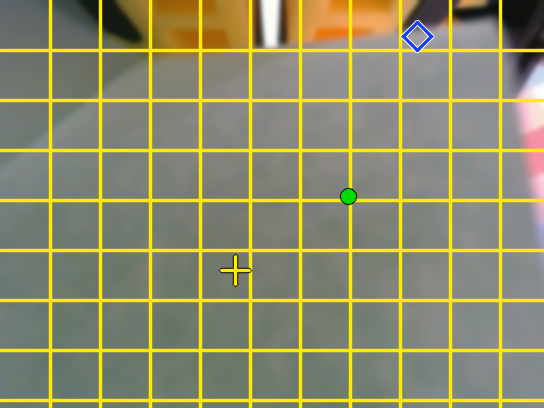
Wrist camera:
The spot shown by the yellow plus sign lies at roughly 1.5 inches from the camera.
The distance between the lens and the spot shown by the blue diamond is 2.3 inches.
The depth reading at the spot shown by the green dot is 1.7 inches.
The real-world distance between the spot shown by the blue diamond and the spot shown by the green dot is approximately 1.4 inches.
